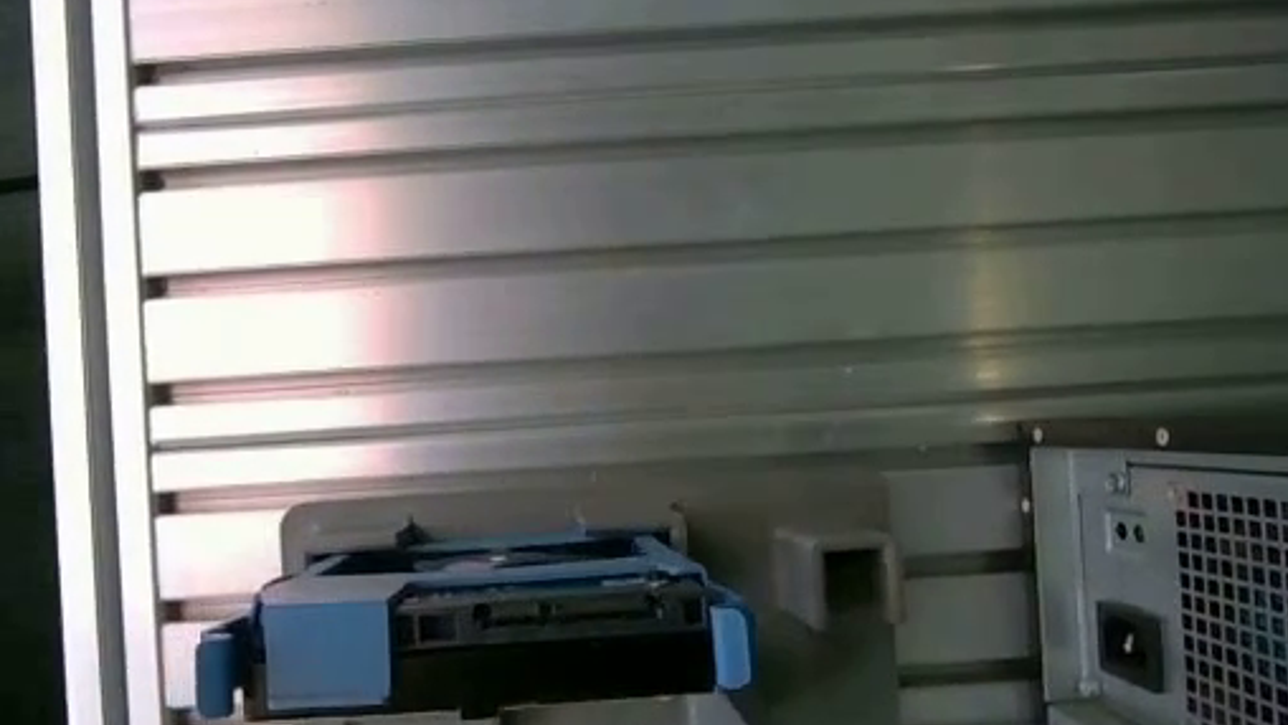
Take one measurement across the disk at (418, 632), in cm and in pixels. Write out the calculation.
Physical size ≈ 11.2 cm
Endpoints: (198, 646), (749, 612)
Apparent size = √((749 − 198)² + (646 − 612)²) = 552 px
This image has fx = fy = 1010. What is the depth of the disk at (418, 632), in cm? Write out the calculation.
Depth = focal length × physical size ÷ apparent size = 1010 × 11.2 ÷ 552 = 20.5 cm
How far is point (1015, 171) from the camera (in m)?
0.367
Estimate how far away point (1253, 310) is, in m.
0.366
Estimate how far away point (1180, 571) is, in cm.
29.8
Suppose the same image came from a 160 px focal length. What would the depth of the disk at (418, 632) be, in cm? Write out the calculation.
Depth = focal length × physical size ÷ apparent size = 160 × 11.2 ÷ 552 = 3.2 cm
